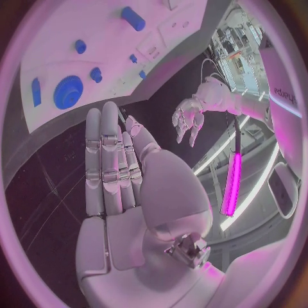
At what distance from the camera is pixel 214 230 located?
5.680 ft

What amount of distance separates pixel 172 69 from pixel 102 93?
0.488 metres

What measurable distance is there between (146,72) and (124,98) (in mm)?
150

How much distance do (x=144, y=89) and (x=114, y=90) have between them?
0.942 ft

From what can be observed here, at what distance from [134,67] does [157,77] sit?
275 mm

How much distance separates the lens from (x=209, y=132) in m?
1.191

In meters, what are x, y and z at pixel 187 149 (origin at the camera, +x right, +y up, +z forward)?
(0.577, 0.050, 1.294)

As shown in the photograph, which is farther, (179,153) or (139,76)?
(179,153)

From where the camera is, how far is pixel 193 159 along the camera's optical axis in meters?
1.357

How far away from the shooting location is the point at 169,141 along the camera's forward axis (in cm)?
121.2

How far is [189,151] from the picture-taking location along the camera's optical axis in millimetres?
1308

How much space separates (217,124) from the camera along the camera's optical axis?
3.749 ft

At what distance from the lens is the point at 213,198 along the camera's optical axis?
221.1 centimetres

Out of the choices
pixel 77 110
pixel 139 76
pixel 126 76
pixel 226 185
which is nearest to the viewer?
pixel 77 110

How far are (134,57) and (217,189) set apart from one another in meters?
2.813

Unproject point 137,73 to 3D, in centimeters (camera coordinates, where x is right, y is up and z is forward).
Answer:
(-5.2, 23.9, 27.0)

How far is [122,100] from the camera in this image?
39.2cm

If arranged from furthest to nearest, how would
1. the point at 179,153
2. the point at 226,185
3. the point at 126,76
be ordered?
the point at 179,153, the point at 226,185, the point at 126,76

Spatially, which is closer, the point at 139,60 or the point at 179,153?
the point at 139,60

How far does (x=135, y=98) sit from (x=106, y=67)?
39.4 centimetres

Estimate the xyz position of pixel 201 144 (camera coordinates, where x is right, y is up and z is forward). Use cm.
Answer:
(81.1, 11.8, 126.4)

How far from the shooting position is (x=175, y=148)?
1.281 metres
